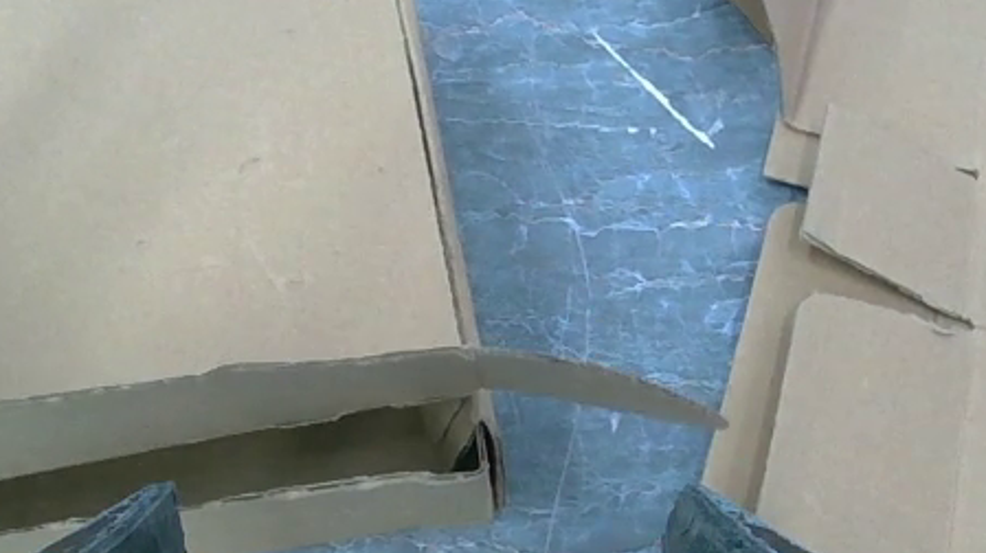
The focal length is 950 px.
lateral delta fingertips to the box at pixel (1, 240)
(Unit: cm)
11cm left
Forward distance along the gripper's axis, fingertips to the box at pixel (1, 240) (cm)?
~11cm
